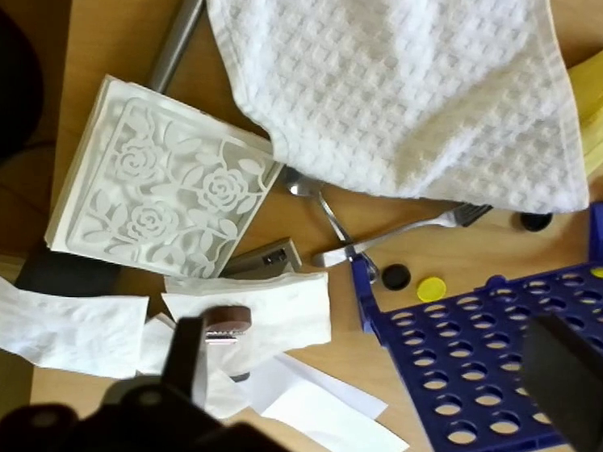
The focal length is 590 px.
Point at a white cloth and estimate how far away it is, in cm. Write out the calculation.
Position in the image: (407, 81)
Edge pixels: (232, 92), (572, 92)
Size in the image = 572 - 232 = 340 px
Real size ≈ 30.5 cm
Distance = focal length × real size / size in the image = 590 × 30.5 / 340 = 52.9 cm
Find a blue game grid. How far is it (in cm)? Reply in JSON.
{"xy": [503, 357], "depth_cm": 52.0}
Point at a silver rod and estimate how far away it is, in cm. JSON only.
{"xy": [177, 38], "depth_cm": 50.6}
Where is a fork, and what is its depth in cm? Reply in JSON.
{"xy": [399, 232], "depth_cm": 64.1}
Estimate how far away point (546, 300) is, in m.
0.569
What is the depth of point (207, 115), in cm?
50.6
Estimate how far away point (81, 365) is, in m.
0.692
